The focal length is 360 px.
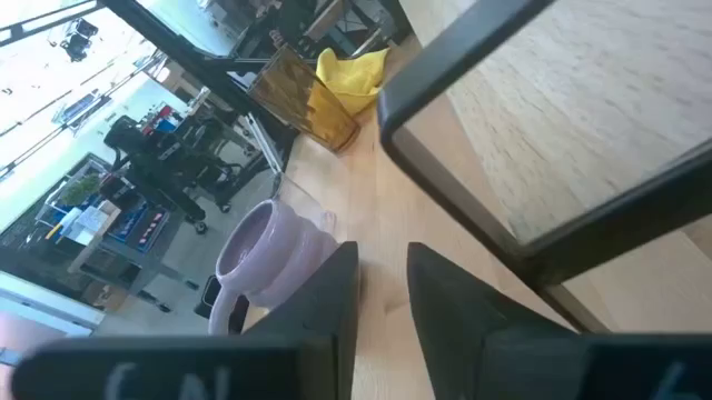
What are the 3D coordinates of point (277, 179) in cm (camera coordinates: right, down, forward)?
(-16.1, -4.5, 72.8)

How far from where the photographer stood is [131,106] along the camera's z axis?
413.6cm

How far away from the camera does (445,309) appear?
78mm

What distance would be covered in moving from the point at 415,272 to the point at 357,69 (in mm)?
586

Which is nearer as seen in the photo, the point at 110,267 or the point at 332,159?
the point at 332,159

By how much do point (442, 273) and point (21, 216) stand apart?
4.884 m

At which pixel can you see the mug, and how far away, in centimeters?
(267,250), 27.9 centimeters

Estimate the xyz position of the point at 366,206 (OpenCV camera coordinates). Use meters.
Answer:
(0.011, 0.005, 0.413)

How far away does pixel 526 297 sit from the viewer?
0.216m

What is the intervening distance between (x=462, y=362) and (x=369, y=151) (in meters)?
0.434

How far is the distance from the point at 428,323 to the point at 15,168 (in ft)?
16.511

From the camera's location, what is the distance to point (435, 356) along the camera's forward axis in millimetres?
85

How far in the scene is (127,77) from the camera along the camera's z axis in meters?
4.144

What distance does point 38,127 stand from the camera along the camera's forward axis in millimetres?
3843

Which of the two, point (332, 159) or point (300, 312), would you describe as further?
point (332, 159)

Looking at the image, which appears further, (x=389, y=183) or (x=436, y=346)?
(x=389, y=183)

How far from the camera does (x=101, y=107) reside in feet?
13.531

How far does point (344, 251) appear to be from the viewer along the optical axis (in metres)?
0.096
